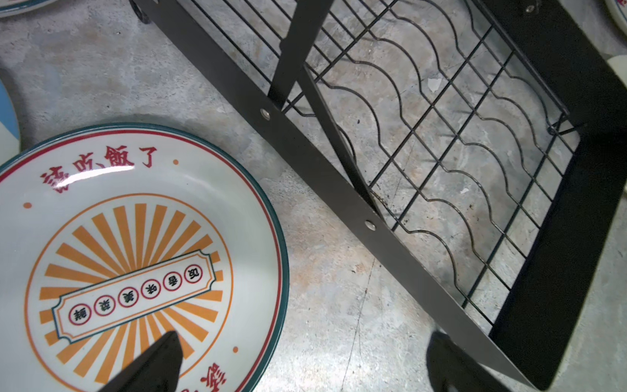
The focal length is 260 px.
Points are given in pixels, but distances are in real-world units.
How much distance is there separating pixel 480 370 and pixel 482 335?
0.119 meters

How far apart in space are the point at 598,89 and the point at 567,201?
0.115 metres

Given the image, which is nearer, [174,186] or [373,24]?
[174,186]

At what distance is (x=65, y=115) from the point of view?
0.588ft

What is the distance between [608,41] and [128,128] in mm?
616

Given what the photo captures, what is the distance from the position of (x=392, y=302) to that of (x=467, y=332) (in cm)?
6.2

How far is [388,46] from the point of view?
0.259 m

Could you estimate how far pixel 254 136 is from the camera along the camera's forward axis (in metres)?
0.218

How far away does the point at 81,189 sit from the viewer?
168 mm

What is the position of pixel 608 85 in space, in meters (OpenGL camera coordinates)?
(0.294, 0.103, -0.267)

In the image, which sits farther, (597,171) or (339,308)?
(597,171)

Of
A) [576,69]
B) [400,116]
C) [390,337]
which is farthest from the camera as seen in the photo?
[576,69]

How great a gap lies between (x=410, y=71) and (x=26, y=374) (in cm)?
37.1

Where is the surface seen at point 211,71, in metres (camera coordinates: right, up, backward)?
(-0.071, 0.080, -0.175)

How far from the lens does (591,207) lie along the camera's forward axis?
24.2 centimetres

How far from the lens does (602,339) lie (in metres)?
0.303

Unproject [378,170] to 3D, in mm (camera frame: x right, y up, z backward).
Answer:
(60, 22, -242)

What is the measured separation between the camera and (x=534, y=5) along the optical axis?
0.854 ft

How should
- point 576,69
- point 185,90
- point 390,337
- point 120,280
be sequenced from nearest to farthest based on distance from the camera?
point 120,280
point 185,90
point 390,337
point 576,69

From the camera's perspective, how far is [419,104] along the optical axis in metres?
0.260

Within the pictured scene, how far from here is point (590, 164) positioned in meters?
0.273

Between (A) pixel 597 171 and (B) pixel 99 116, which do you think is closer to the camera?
(B) pixel 99 116

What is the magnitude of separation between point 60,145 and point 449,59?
35.1cm
